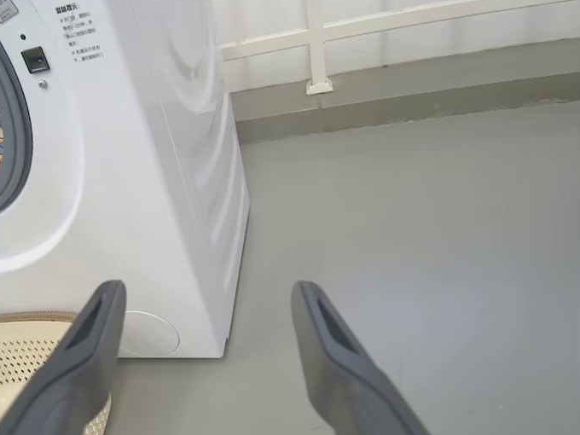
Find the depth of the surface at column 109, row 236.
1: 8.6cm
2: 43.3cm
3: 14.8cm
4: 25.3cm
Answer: 2
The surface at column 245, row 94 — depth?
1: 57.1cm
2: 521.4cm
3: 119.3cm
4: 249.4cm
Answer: 3
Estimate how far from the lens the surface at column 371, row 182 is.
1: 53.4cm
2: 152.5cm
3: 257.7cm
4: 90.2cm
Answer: 4
